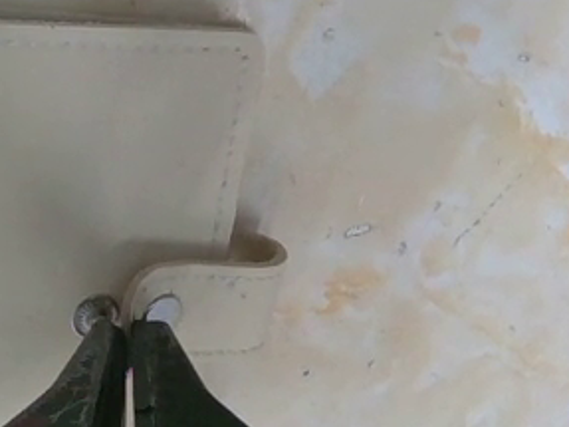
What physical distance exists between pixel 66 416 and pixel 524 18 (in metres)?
0.130

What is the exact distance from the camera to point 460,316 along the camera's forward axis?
214 mm

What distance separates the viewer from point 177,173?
0.148 meters

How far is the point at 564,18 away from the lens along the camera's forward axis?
0.616 ft

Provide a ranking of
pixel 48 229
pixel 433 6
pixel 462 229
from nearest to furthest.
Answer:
pixel 48 229, pixel 433 6, pixel 462 229

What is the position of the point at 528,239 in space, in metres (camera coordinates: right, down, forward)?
(0.056, 0.006, 0.212)

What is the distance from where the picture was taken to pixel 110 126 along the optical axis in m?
0.139

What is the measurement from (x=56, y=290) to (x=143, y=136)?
0.031 m

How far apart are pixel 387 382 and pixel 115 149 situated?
0.341 ft

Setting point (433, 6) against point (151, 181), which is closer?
point (151, 181)

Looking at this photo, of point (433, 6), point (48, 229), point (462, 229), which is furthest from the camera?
point (462, 229)

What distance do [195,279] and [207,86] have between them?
0.116ft

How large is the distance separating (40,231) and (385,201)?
0.259ft

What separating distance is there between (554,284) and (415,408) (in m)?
0.046

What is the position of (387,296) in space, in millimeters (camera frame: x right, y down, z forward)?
(23, 19, 202)

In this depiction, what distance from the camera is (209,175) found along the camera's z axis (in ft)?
0.498

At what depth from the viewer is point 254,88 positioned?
150mm

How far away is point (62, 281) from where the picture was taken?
0.478 feet

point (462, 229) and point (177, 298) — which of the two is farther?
point (462, 229)

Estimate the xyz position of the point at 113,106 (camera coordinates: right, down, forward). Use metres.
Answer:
(-0.028, -0.018, 0.138)

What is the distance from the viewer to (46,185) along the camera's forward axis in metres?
0.138

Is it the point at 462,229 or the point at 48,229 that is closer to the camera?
the point at 48,229

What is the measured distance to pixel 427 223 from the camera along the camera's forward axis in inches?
7.76
